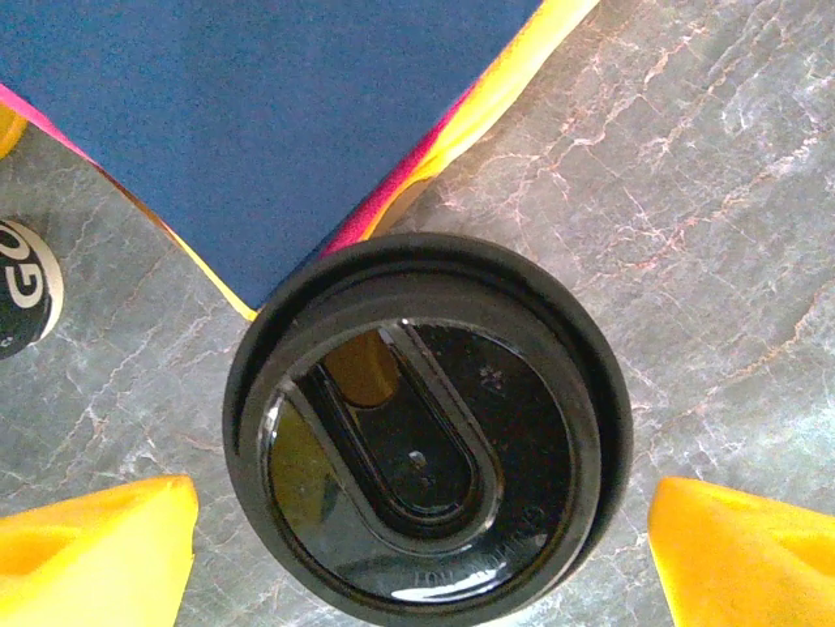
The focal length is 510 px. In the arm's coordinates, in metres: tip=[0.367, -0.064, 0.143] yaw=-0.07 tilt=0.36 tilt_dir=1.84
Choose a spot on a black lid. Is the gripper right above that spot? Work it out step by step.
Black lid: pixel (424, 425)
Spot straight below the gripper: (429, 484)
Gap right in the image ~ -0.001 m
Gap up in the image ~ 0.012 m
Image right, in the arm's axes = (cos(yaw), sin(yaw)) = (cos(-0.07), sin(-0.07)) = (0.998, -0.070)
Image up, in the arm's axes = (-sin(yaw), cos(yaw)) = (0.070, 0.998)
Move = gap right * image right + gap up * image up = -0.001 * (0.998, -0.070) + 0.012 * (0.070, 0.998) = (0.000, 0.012) m
Target = tip + move = (0.367, -0.064) + (0.000, 0.012) = (0.367, -0.052) m
Distance to move = sqrt(0.000**2 + 0.012**2) = 0.012 m
Lined up (within 0.02 m)? 0.012 < 0.02, so yes
